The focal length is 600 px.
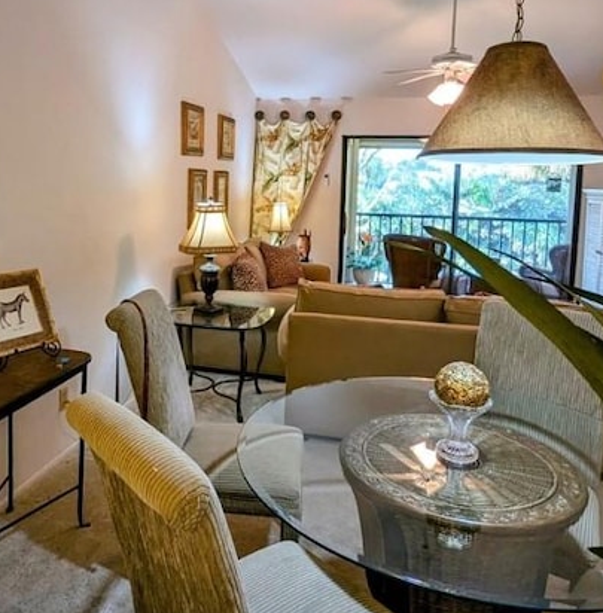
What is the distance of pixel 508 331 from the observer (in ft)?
7.94

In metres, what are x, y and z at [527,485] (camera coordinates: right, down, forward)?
(0.59, 0.46, 1.69)

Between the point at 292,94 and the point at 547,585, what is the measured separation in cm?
547

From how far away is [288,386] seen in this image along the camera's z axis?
3.28 meters

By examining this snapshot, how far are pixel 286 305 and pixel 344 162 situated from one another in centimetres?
284

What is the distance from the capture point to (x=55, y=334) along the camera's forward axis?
2.38 m

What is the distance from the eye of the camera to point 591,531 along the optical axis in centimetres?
173

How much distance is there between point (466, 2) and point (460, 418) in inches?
141

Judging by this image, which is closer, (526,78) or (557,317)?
(557,317)

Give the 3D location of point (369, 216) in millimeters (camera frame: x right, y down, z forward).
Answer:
(732, -991, 6591)

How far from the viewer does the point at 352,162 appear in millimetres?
6458

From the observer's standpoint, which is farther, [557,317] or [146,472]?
[146,472]

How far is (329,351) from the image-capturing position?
308 cm

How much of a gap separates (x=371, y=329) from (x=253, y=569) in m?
1.66

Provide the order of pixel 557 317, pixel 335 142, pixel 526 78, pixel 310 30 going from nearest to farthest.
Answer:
pixel 557 317
pixel 526 78
pixel 310 30
pixel 335 142

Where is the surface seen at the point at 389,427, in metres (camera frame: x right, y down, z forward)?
(0.28, 0.38, 2.01)

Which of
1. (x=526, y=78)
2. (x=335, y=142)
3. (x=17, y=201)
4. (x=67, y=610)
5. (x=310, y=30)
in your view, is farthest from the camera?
(x=335, y=142)

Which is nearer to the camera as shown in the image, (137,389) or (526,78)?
(526,78)

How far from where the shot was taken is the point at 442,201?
650cm

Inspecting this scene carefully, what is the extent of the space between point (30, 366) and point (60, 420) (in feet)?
2.60

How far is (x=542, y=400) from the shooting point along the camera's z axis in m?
2.37

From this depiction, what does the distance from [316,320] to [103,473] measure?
6.56 ft

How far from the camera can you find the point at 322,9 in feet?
14.2
